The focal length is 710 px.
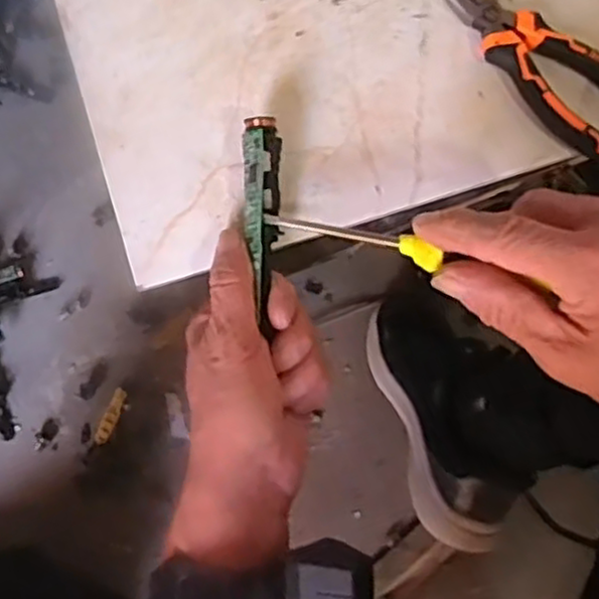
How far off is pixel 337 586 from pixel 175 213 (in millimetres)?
185

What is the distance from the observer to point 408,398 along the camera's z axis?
30.85 inches

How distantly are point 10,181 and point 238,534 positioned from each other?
607 millimetres

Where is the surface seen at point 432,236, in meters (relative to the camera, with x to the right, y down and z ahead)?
(0.056, -0.030, 0.325)

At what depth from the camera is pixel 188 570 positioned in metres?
0.328

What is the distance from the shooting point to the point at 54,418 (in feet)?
2.520

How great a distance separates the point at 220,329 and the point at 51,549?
0.523 m

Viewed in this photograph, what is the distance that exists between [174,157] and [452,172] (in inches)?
6.13

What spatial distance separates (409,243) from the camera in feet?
1.119

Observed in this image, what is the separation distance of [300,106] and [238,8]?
70 mm

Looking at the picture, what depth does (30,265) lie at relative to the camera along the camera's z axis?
2.566 feet

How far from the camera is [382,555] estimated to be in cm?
80.6

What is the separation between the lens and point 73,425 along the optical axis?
2.538 ft

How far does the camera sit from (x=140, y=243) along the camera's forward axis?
374 mm

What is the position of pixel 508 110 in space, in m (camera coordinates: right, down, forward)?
(0.118, -0.111, 0.419)

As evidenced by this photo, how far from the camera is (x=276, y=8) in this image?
15.91 inches

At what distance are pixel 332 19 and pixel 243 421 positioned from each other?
238 mm

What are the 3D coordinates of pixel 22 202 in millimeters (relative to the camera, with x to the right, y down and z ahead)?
(-330, -113, 796)
